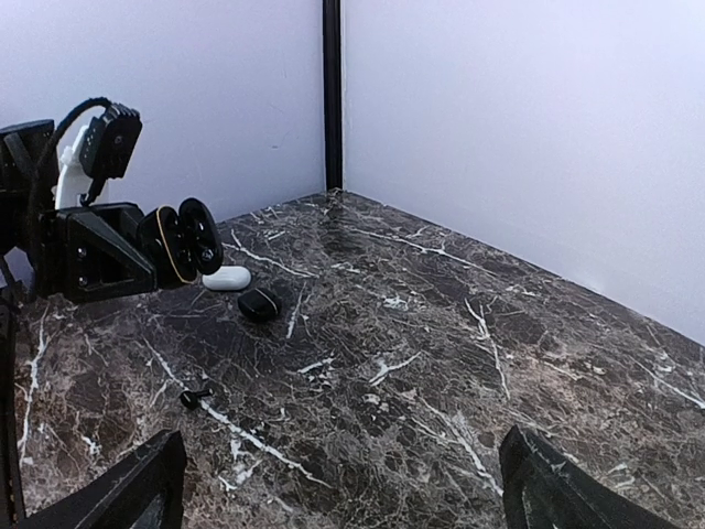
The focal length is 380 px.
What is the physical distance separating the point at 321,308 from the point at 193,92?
1.565 feet

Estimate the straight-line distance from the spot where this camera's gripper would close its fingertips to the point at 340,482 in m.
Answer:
0.199

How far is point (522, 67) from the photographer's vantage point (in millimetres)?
481

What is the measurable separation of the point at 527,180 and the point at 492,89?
15.7 centimetres

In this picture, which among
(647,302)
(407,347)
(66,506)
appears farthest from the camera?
(647,302)

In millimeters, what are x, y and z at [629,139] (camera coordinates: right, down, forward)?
(395, -173, 395)

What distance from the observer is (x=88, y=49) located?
455 mm

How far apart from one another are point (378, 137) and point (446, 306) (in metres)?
0.449

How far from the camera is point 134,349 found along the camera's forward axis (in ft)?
1.251

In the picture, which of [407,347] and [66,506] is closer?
[66,506]

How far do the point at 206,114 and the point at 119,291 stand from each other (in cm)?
54.1

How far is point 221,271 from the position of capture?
1.607 feet

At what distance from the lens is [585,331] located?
1.320 ft

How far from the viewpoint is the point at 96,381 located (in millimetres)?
333

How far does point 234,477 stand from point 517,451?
244 millimetres

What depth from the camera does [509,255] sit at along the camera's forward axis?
57.7 centimetres

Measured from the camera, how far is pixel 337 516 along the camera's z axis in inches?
9.10

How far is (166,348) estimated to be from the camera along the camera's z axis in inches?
15.24

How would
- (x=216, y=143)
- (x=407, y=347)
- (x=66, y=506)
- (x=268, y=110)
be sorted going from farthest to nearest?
(x=268, y=110)
(x=216, y=143)
(x=407, y=347)
(x=66, y=506)

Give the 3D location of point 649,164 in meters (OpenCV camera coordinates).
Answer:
(0.419, -0.137, 0.384)

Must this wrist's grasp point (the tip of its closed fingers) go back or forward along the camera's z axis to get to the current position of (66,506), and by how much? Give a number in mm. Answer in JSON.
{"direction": "back", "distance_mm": 42}

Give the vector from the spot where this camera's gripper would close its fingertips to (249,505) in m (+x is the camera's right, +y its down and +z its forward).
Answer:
(-0.069, 0.126, 0.143)

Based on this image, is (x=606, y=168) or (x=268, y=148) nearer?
(x=606, y=168)

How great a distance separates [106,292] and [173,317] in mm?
226

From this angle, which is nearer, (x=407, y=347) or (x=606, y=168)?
(x=407, y=347)

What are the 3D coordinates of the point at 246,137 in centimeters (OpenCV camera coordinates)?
(-19.6, -26.3, 72.7)

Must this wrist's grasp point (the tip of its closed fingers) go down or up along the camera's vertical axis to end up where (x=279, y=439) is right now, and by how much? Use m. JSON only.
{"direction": "down", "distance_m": 0.094}
